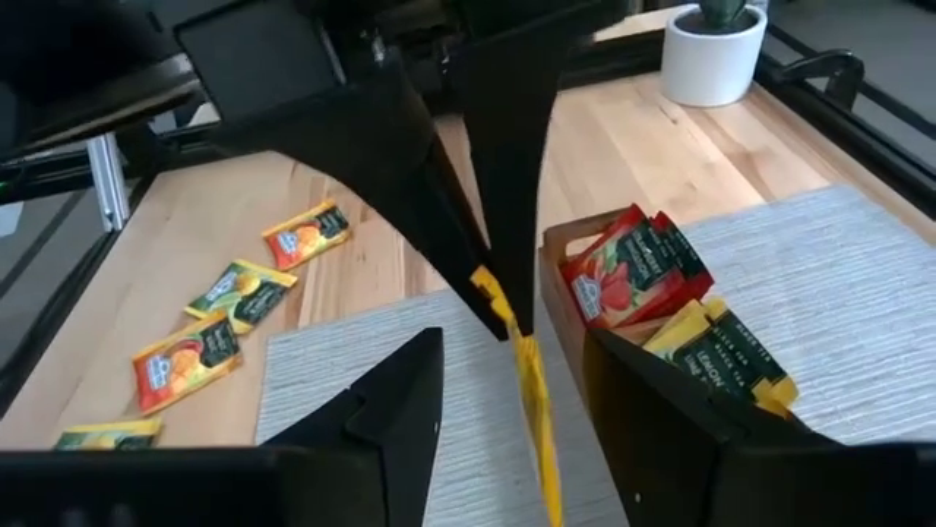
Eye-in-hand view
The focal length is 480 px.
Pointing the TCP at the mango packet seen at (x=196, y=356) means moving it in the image down.
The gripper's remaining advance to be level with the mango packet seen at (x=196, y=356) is 8.8 inches.
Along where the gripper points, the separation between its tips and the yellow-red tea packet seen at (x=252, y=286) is 11.2 inches.
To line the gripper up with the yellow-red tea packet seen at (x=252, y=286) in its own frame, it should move 8.1 inches to the left and 4.2 inches down.
